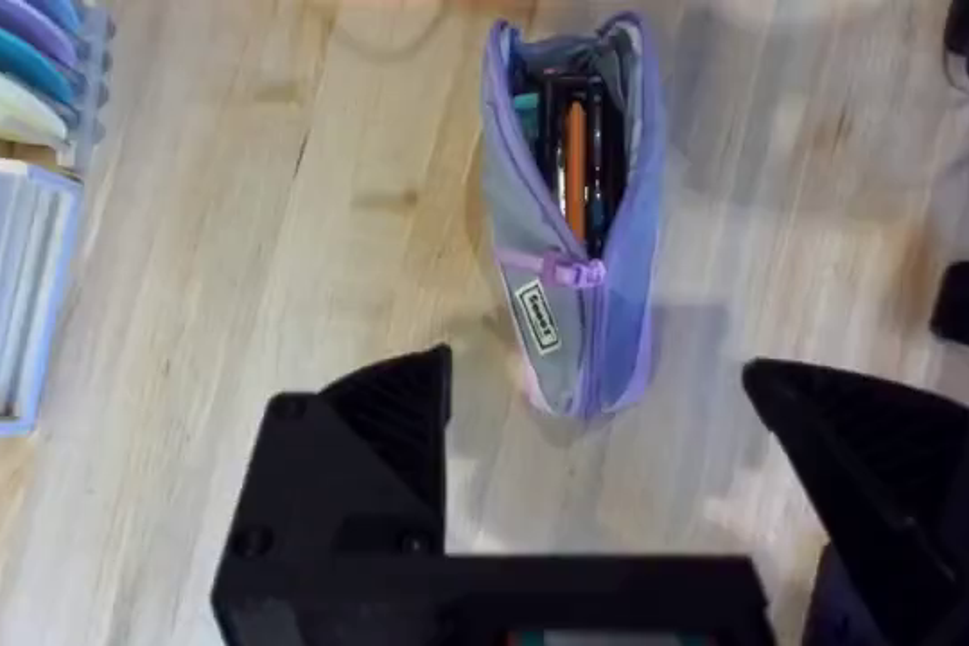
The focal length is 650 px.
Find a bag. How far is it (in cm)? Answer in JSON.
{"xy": [578, 295], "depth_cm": 33.0}
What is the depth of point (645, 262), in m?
0.357
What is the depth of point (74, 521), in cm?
45.9
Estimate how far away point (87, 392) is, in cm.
46.6
